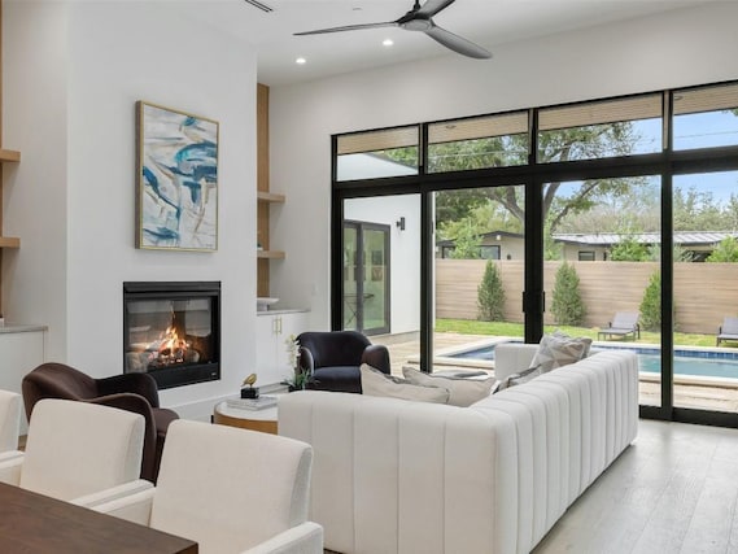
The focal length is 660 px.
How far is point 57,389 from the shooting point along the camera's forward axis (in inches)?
141

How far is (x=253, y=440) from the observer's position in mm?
1632

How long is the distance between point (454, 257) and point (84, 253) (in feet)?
11.8

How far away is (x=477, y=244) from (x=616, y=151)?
1556 millimetres

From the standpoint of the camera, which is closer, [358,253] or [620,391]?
[620,391]

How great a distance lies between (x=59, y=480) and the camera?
6.41 ft

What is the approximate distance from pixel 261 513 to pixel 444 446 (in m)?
1.14

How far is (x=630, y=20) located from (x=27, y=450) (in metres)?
5.71

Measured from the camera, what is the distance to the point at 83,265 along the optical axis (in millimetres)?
4805

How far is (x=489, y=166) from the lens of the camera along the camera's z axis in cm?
660

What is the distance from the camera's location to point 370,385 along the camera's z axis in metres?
3.09

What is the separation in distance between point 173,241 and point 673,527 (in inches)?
161

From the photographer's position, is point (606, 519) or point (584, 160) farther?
point (584, 160)

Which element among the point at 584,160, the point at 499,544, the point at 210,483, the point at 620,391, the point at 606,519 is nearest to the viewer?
the point at 210,483

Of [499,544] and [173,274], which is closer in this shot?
[499,544]

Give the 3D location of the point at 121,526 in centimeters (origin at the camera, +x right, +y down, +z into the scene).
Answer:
(-52, 52, 137)

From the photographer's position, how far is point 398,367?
7.15 metres

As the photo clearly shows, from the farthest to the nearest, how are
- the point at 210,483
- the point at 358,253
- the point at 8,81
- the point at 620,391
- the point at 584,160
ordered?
1. the point at 358,253
2. the point at 584,160
3. the point at 8,81
4. the point at 620,391
5. the point at 210,483

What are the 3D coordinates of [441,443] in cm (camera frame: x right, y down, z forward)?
(28, 64, 256)

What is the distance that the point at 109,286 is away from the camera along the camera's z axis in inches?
197

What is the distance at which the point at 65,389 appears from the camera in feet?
11.9

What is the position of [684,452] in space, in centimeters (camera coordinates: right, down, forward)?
(219, 122, 466)

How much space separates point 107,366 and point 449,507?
11.1 ft
